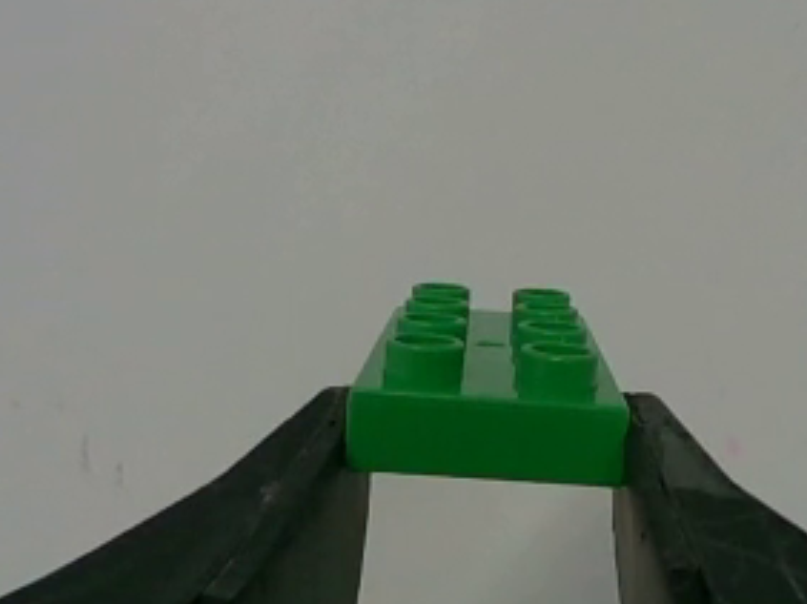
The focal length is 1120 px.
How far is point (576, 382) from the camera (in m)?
0.135
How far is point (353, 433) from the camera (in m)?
0.127
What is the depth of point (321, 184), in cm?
34.1
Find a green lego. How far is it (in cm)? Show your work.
Pixel: (462, 393)
Edges: (361, 374), (618, 390)
Span in the image = sqrt((618 - 361)**2 + (390 - 374)**2) = 257 px
Physical span ~ 3.1 cm
Depth = focal length * physical span / span in the image = 1120 * 3.1 / 257 = 13.5 cm
